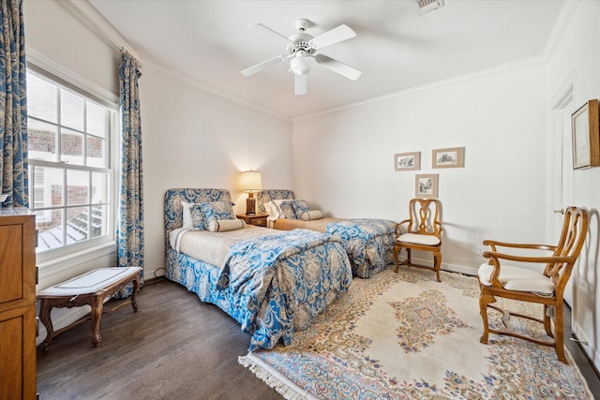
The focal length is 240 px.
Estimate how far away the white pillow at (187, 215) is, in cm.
323.4
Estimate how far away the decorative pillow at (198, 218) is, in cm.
317.0
